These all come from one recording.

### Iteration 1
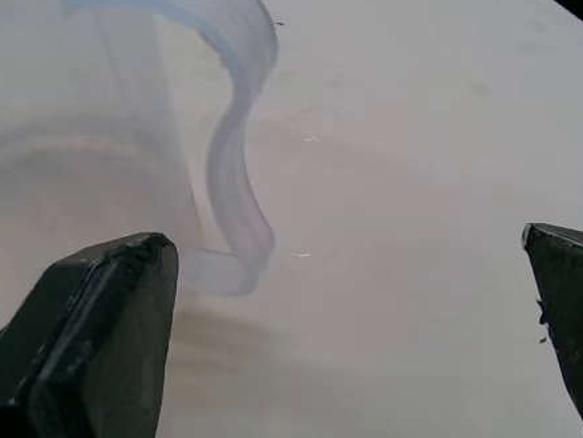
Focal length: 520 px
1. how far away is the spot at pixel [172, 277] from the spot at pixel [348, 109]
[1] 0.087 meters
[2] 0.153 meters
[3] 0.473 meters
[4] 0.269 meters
2
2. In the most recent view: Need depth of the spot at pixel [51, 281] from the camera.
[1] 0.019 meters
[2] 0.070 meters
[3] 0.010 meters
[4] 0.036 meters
2

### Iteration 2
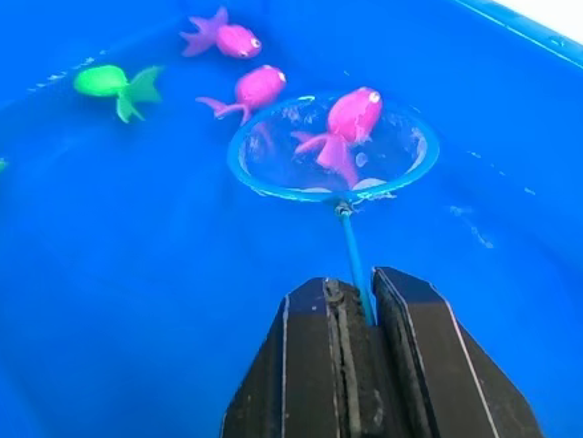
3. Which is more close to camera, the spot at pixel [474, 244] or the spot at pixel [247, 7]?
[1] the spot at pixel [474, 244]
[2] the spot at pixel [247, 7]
1

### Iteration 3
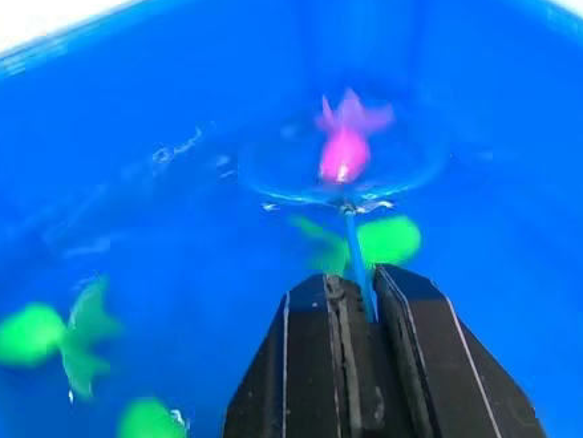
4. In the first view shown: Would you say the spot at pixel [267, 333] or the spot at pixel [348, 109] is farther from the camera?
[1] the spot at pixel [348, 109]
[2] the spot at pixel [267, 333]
1
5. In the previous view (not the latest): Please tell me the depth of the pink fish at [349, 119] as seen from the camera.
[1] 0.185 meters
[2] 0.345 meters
1

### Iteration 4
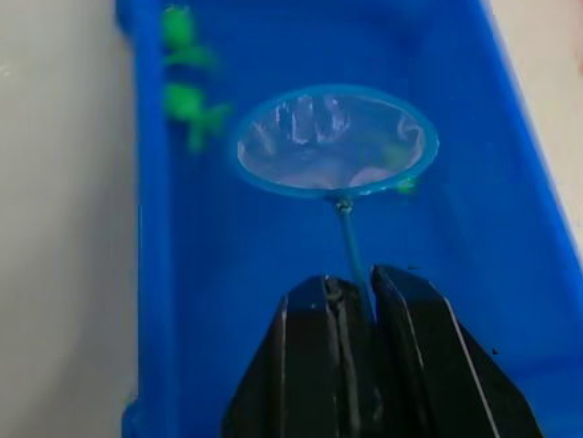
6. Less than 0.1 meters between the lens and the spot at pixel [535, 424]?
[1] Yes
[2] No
1
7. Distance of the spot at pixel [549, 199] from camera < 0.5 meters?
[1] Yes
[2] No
1
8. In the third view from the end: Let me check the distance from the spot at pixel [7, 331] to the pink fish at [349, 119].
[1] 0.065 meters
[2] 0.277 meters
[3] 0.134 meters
3
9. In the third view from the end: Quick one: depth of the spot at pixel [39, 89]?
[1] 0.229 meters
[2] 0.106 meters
1
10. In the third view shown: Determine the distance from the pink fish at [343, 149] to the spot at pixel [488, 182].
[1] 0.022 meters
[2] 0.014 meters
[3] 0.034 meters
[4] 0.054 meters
4
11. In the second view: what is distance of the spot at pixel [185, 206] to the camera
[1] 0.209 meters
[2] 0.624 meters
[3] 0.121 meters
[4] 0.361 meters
1
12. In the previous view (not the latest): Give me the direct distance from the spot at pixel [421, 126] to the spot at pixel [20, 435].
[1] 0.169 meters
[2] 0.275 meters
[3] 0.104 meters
1
